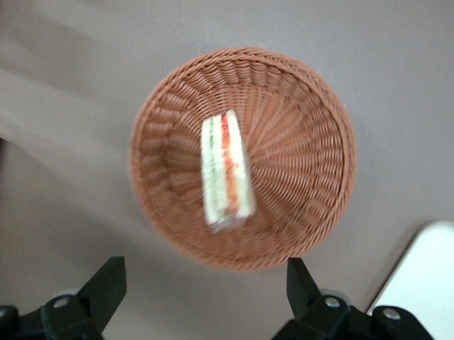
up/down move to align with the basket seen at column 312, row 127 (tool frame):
up by 7.8 cm
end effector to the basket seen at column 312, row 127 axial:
23.0 cm
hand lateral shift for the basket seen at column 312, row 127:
right by 12.8 cm
